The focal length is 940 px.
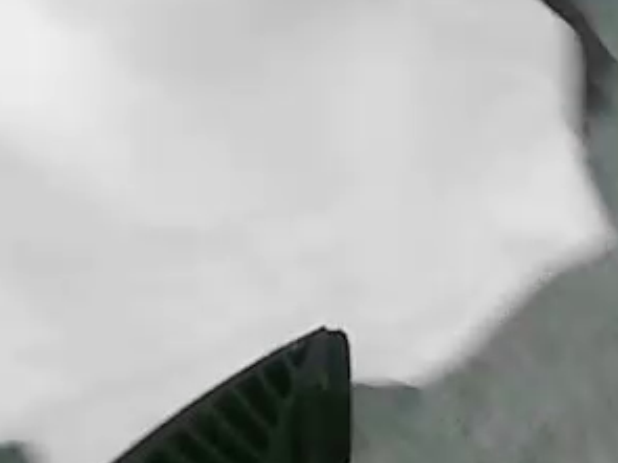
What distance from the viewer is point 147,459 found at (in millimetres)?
104

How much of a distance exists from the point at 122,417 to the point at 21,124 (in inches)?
3.39

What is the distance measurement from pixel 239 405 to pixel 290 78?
0.518ft

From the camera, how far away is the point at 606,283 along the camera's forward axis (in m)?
0.269

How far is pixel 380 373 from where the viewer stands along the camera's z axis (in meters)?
0.274

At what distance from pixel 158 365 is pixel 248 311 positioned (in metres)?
0.030

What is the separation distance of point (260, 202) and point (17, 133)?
6.7cm

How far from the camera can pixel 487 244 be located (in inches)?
10.51

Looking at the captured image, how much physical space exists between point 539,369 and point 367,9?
11.5cm

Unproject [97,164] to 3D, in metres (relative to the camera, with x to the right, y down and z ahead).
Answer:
(-0.057, -0.018, 0.265)

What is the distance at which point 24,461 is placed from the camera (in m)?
0.281

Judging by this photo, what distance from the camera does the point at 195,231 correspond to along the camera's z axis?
0.268 metres

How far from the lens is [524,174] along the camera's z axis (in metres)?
0.263

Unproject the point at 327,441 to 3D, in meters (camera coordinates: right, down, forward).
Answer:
(0.003, 0.027, 0.123)

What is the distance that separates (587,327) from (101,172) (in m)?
0.145

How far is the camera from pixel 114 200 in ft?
0.874

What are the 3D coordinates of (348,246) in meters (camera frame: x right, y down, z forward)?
(0.011, 0.004, 0.267)

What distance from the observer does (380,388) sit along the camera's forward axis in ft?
0.904
